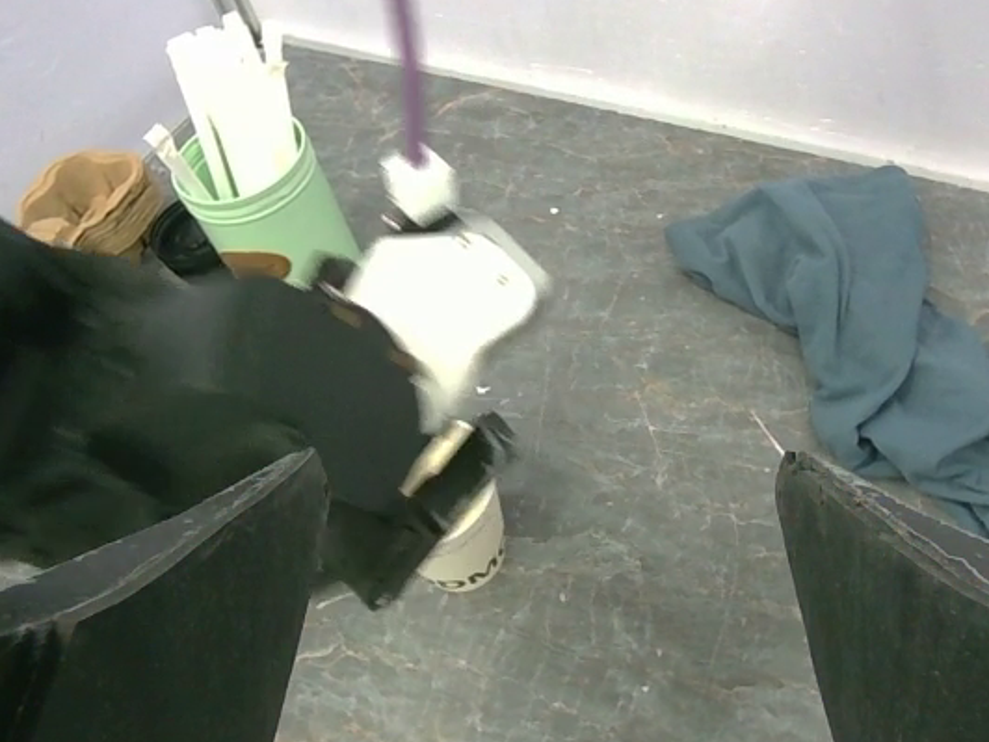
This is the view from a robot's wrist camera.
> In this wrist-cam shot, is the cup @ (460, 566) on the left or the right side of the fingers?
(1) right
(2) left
(2)
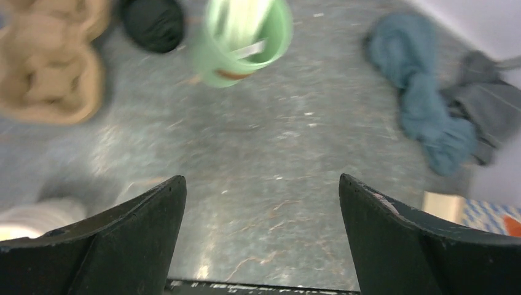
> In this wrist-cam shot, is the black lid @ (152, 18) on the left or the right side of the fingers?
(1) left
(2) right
(1)
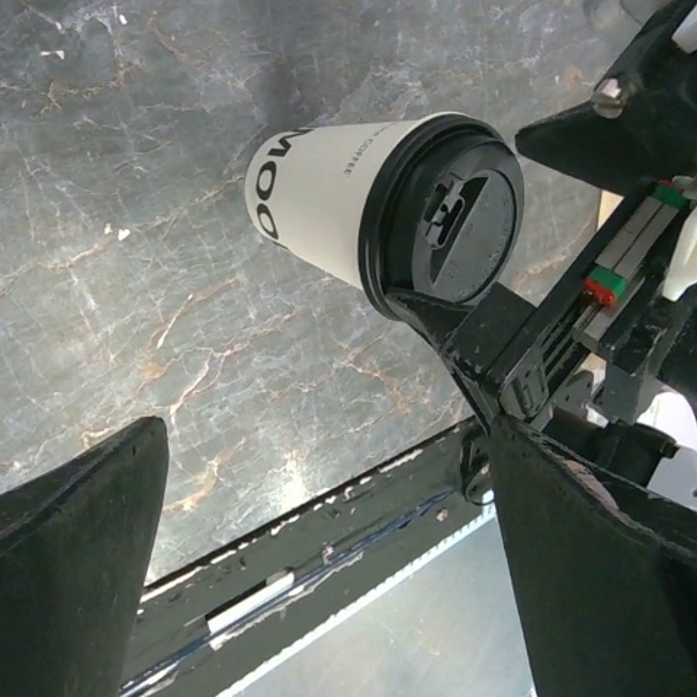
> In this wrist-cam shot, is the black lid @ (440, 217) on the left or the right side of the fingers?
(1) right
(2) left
(1)
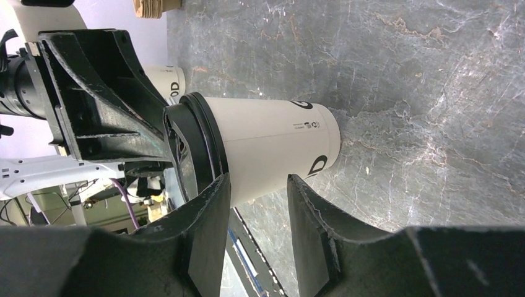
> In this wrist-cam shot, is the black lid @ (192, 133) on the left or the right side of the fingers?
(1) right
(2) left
(2)
